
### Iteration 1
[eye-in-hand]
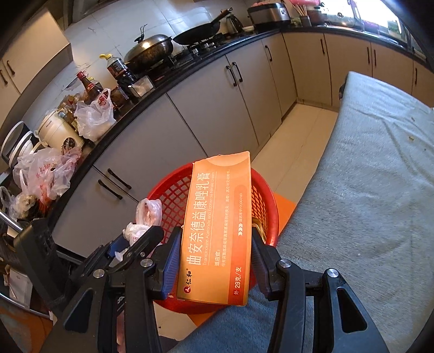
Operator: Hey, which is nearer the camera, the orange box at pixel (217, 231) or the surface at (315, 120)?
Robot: orange box at pixel (217, 231)
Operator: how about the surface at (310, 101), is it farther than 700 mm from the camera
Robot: Yes
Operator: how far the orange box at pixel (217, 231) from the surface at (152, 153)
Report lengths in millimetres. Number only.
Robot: 607

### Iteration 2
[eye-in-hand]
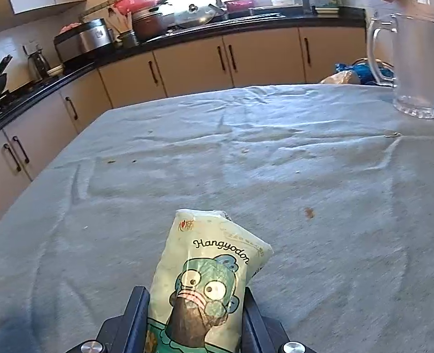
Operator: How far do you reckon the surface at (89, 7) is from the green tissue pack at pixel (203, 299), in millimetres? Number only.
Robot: 2272
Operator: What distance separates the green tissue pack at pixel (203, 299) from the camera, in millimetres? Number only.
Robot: 94
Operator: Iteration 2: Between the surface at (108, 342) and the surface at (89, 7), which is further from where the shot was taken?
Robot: surface at (89, 7)
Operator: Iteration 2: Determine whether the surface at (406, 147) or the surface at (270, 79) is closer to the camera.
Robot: surface at (406, 147)
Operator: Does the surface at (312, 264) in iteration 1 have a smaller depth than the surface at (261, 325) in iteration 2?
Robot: No
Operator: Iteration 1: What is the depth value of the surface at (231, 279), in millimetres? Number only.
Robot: 88
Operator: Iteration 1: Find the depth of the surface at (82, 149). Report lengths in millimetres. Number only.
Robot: 547
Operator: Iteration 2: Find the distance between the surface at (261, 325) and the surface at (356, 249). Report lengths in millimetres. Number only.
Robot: 126
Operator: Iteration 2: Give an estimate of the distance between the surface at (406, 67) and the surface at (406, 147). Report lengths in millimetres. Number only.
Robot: 158
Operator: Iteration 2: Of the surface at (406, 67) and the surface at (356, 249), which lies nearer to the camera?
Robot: surface at (356, 249)
